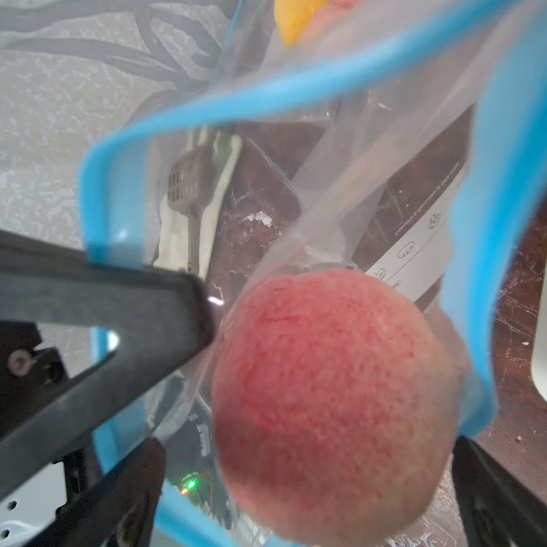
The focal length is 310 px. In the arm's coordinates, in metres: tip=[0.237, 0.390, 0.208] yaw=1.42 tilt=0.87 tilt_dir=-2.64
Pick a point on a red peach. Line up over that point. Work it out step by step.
Red peach: pixel (332, 406)
Where the gripper would land: (306, 451)
Error right in the image ≈ 0.016 m
Error up in the image ≈ 0.016 m
Image right, in the arm's axes = (cos(yaw), sin(yaw)) = (cos(1.42), sin(1.42)) = (0.150, 0.989)
Image up, in the arm's axes = (-sin(yaw), cos(yaw)) = (-0.989, 0.150)
Move = error right × image right + error up × image up = 0.016 × (0.150, 0.989) + 0.016 × (-0.989, 0.150) = (-0.013, 0.018) m
New position = tip + move = (0.237, 0.390) + (-0.013, 0.018) = (0.224, 0.408) m
Distance to move = √((-0.013)² + 0.018²) = 0.022 m
Lined up before the move (within 0.02 m)? 0.022 ≥ 0.02, so no
